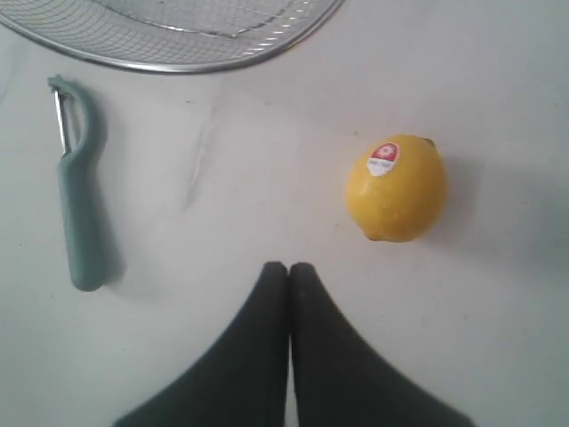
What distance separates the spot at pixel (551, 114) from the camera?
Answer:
27.5 centimeters
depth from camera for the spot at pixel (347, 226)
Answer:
29.7 centimeters
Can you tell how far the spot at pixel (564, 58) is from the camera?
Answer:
27.5 centimeters
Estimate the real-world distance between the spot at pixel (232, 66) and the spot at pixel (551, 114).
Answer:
19.9 centimeters
